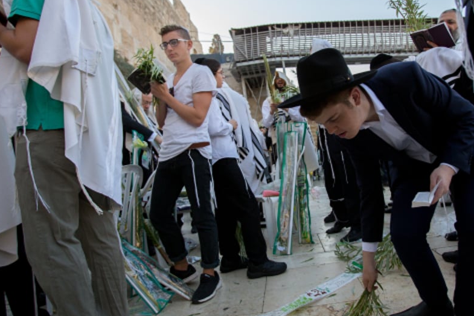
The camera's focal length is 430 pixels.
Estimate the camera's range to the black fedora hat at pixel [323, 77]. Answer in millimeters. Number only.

1489

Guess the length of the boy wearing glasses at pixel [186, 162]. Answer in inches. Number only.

58.4

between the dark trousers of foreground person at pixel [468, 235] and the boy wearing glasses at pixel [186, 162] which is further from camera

boy wearing glasses

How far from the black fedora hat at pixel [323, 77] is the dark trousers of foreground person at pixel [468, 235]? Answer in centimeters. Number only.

74.9

